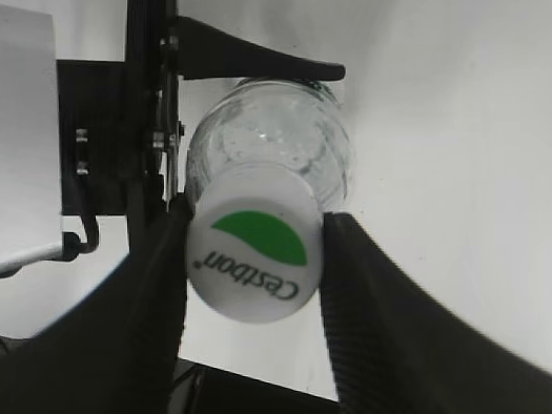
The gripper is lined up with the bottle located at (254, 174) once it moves 0.0 cm to the left and 1.6 cm up.
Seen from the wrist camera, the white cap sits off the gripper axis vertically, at 0.7 cm up.
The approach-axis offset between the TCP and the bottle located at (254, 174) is 0.7 cm.
